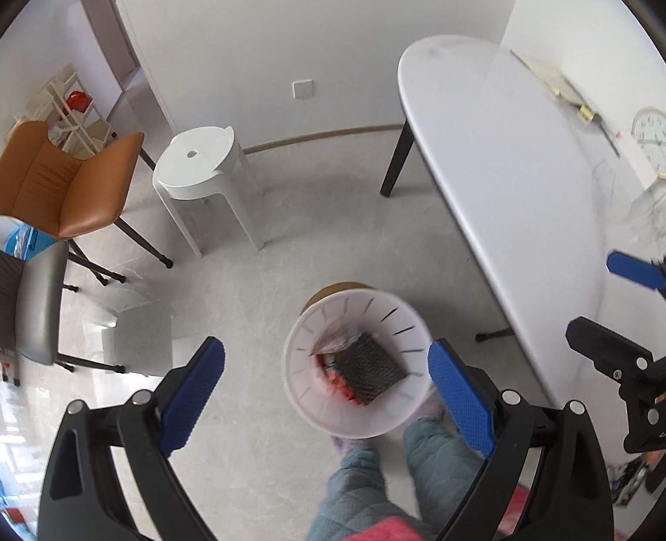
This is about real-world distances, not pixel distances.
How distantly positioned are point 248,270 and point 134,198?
35.30 inches

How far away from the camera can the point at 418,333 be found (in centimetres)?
44.4

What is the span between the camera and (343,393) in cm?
52.3

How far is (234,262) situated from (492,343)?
3.651 feet

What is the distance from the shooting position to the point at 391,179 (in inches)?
41.15

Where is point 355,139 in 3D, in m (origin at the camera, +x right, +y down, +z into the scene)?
(0.125, -0.704, 1.309)

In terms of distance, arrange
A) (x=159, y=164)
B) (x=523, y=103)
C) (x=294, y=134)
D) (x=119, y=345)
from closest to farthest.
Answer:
(x=523, y=103)
(x=159, y=164)
(x=119, y=345)
(x=294, y=134)

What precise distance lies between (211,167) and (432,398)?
105.8 cm

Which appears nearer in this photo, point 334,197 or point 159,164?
point 159,164

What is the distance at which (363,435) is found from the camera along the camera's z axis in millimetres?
372

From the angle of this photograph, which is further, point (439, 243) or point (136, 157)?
point (439, 243)

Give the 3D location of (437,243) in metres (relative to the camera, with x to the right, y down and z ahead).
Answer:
(0.453, -0.116, 1.089)

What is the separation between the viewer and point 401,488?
723 mm

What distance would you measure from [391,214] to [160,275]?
1068 millimetres

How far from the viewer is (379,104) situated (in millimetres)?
1169

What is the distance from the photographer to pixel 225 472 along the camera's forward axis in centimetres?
73.4

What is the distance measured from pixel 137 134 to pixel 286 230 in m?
0.775

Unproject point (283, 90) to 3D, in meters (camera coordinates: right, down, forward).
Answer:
(-0.216, -0.799, 0.975)

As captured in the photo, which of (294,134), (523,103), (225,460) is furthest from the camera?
(294,134)

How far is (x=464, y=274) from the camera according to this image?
40.91 inches

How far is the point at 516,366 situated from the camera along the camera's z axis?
888 millimetres

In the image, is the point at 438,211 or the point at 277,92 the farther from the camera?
the point at 438,211

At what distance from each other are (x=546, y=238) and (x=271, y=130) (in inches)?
50.23
